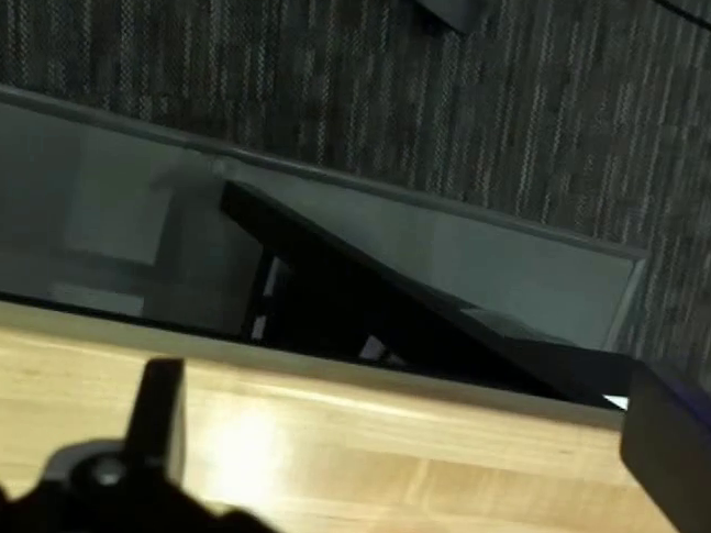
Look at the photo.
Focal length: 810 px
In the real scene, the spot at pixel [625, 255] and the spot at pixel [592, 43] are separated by 0.41 meters, point to point.
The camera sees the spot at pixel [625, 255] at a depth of 1.63 meters.
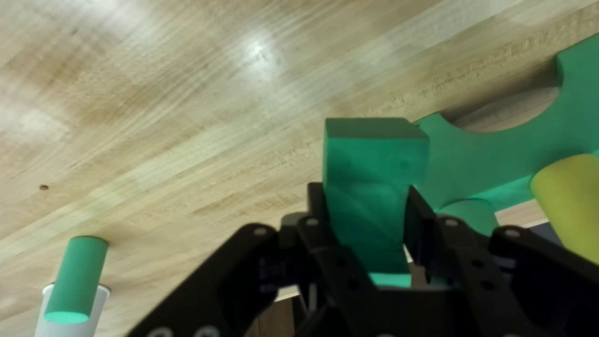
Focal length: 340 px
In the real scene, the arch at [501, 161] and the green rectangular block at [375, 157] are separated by 0.13 meters, point to point.
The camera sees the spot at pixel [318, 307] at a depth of 0.10 meters.
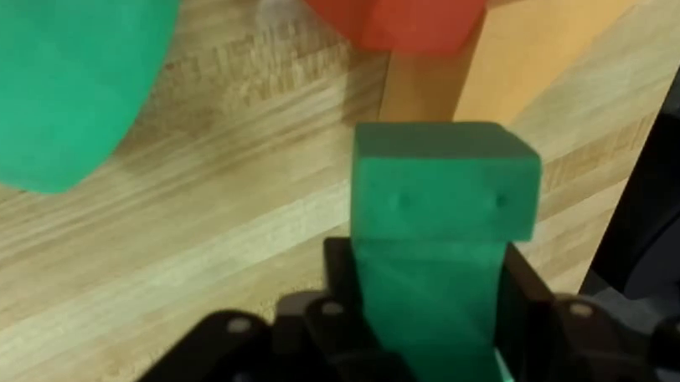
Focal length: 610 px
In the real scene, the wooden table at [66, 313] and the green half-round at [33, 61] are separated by 0.12 meters, point to point.
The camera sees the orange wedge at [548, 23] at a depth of 0.19 meters.
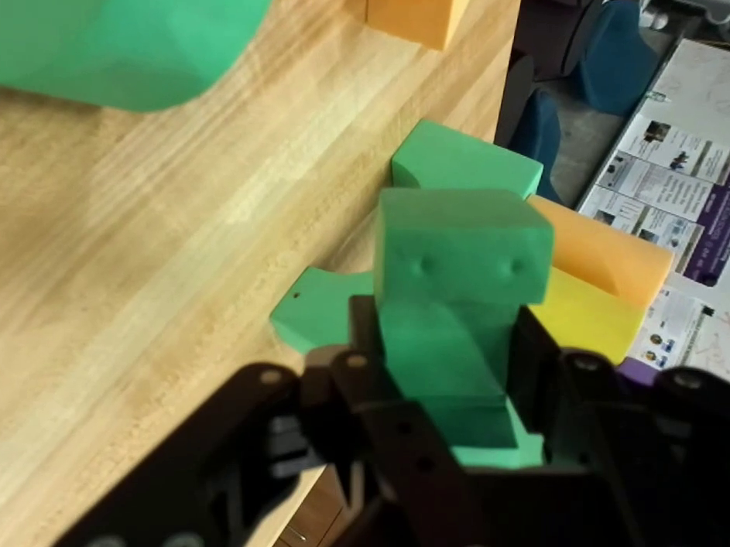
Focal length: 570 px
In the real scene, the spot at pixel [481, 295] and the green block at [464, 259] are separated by 0.01 meters, point to point.
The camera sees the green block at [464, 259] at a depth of 0.14 meters.
